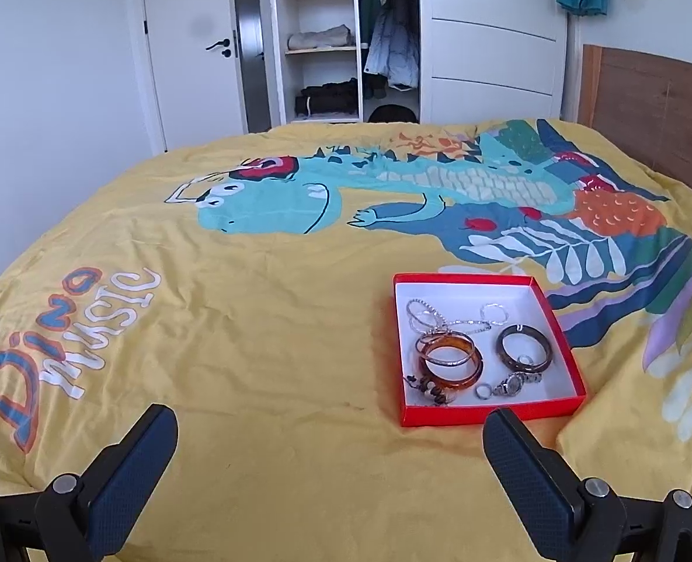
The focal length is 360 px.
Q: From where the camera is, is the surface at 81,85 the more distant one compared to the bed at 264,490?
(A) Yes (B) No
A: A
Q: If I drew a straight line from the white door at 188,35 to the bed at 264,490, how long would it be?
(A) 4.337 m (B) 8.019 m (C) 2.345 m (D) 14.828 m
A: C
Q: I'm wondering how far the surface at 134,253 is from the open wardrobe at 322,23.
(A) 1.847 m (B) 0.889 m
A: A
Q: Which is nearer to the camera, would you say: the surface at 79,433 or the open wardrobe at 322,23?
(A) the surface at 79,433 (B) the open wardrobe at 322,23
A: A
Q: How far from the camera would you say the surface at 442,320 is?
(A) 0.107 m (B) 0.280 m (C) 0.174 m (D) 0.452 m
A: D
